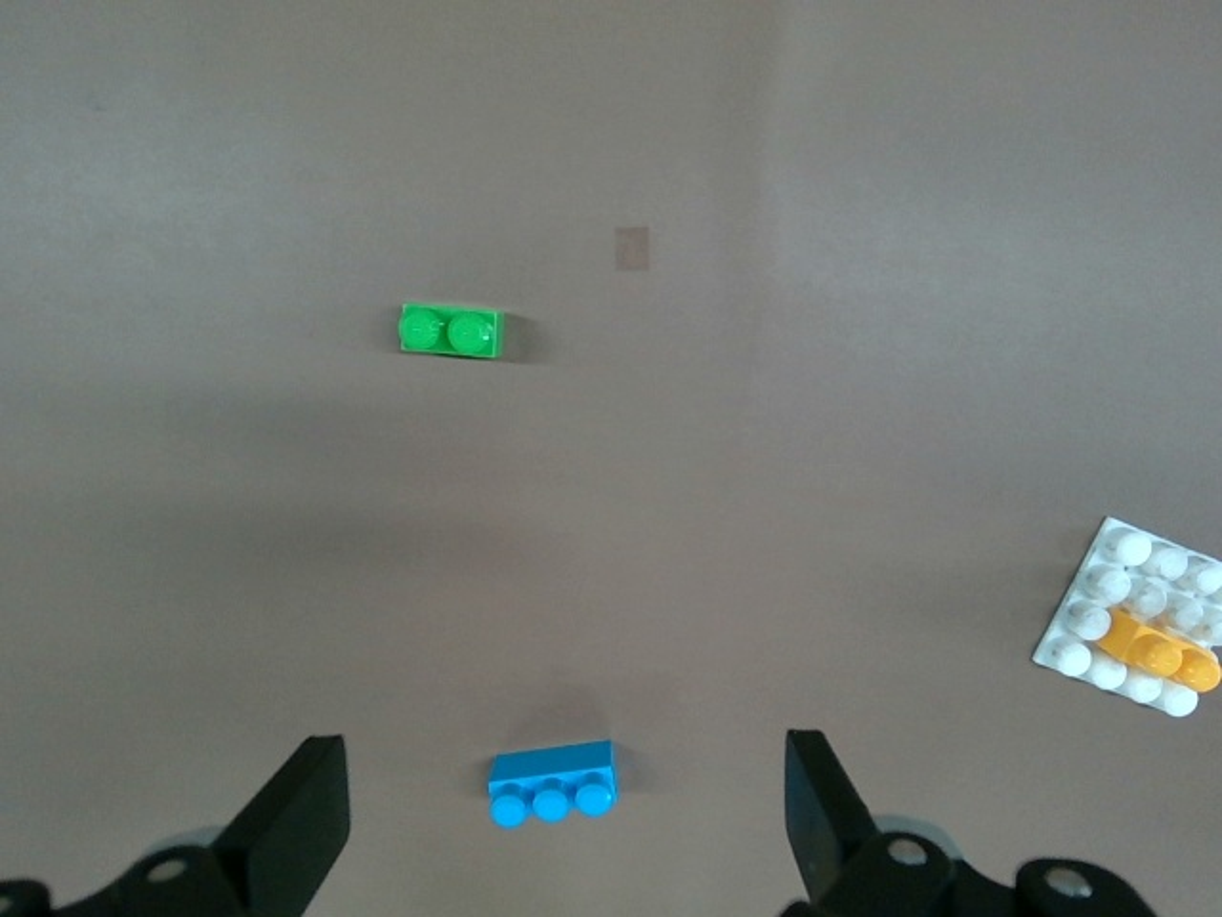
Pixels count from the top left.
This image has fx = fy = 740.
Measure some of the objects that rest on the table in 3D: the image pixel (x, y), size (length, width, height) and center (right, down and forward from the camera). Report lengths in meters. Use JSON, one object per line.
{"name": "blue toy brick", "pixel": [545, 784], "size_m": [0.095, 0.038, 0.049], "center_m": [-0.043, 0.244, 0.561]}

